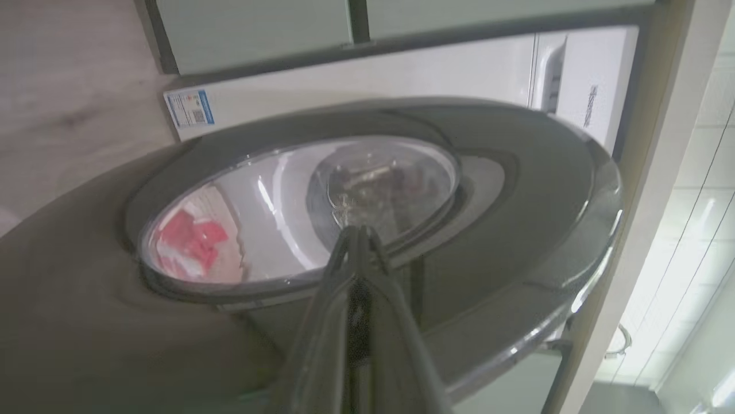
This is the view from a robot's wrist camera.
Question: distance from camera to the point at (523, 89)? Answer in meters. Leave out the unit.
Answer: 0.413

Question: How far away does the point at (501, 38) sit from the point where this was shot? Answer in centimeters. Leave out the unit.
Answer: 37.7

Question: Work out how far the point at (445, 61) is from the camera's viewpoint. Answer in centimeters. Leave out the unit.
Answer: 40.8

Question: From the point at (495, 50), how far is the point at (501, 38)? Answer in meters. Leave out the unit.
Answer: 0.016

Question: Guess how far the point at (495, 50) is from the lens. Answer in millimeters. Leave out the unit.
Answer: 384

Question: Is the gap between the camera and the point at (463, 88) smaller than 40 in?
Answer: yes

